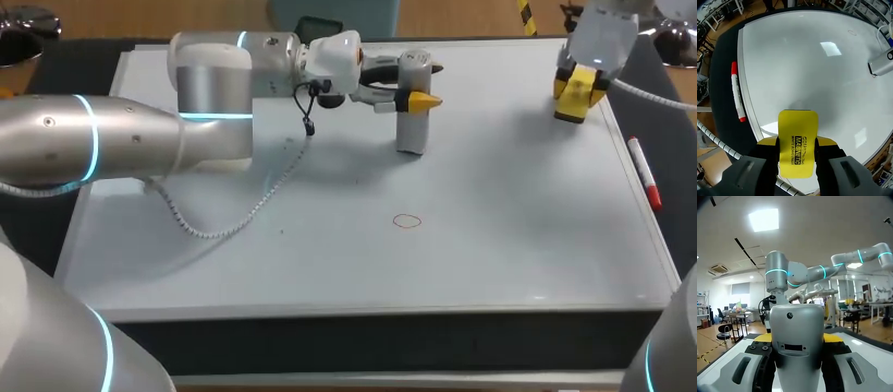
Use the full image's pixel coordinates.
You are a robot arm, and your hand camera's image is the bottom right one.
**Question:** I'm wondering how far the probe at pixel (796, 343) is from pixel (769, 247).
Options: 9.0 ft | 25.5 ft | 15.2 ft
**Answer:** 9.0 ft

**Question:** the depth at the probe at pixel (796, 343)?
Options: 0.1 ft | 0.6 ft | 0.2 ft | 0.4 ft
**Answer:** 0.2 ft

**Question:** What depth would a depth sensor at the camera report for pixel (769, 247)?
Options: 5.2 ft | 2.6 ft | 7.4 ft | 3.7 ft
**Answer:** 7.4 ft

